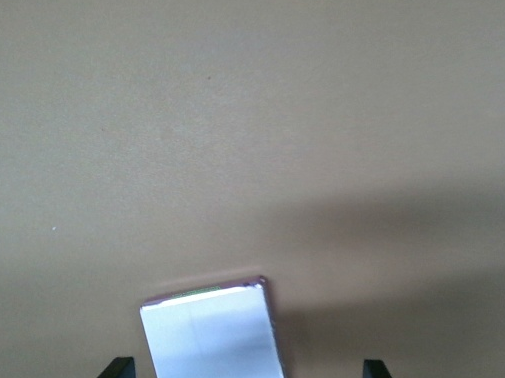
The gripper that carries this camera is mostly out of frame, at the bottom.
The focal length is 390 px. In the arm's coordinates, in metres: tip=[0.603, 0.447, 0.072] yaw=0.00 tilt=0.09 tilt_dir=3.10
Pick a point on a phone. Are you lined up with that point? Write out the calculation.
Phone: pixel (218, 360)
Spot straight below the gripper: (268, 319)
Error right in the image ≈ -0.030 m
Error up in the image ≈ -0.024 m
Image right, in the arm's axes = (cos(yaw), sin(yaw)) = (cos(0.00), sin(0.00)) = (1.000, 0.000)
Image up, in the arm's axes = (-sin(yaw), cos(yaw)) = (0.000, 1.000)
Move = error right × image right + error up × image up = -0.030 × (1.000, 0.000) + (-0.024) × (0.000, 1.000) = (-0.030, -0.024) m
New position = tip + move = (0.603, 0.447) + (-0.030, -0.024) = (0.573, 0.423) m
Length of the move = √((-0.030)² + (-0.024)²) = 0.038 m
Lined up (within 0.02 m)? 0.038 ≥ 0.02, so no
